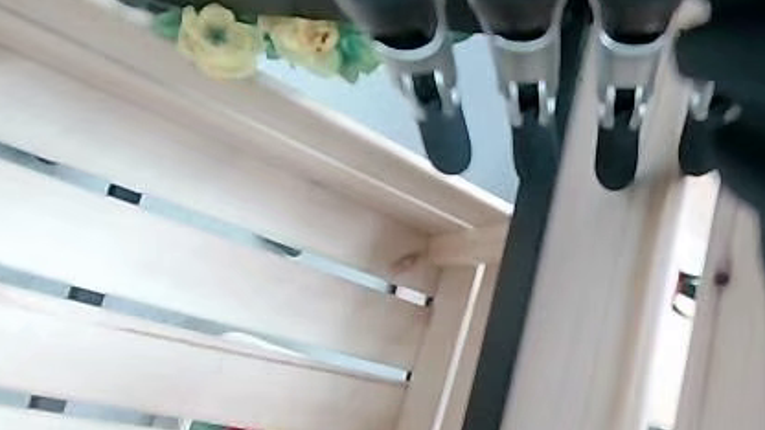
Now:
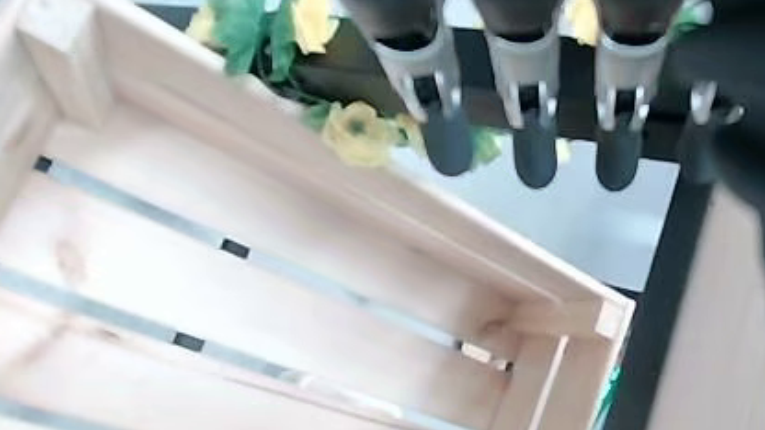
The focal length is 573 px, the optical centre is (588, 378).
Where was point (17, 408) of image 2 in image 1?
out of view
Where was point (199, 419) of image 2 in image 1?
[94, 371]
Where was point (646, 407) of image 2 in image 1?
[517, 292]
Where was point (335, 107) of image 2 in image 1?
[188, 12]
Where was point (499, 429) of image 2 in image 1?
[423, 363]
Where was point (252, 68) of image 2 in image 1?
out of view
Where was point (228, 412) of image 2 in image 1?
[126, 362]
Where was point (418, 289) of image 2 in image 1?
[321, 223]
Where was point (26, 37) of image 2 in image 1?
out of view
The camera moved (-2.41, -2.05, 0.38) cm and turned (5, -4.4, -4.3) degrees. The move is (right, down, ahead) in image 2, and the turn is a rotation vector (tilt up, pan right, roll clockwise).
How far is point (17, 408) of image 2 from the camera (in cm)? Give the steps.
Same point in image 1: out of view, so can't triangulate
Depth by eye ≈ 32.1 cm
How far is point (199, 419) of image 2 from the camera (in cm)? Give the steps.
Same point in image 1: (94, 371)
Lens distortion: small
Without the rotation = (94, 371) rotated by (-5, 4.4, 4.3) degrees = (166, 387)
Disparity in x = 166 - 199 = -33 px
Pixels from centre = 166 - 588 = -422 px
Depth = (focal length × move right - pixels from centre × move ahead) / disparity = (573 × (-2.41) - (-422) × 0.38) / (-33) = (-1380.93 - (-160.36)) / (-33) = -1220.57 / (-33) = 37.0 cm
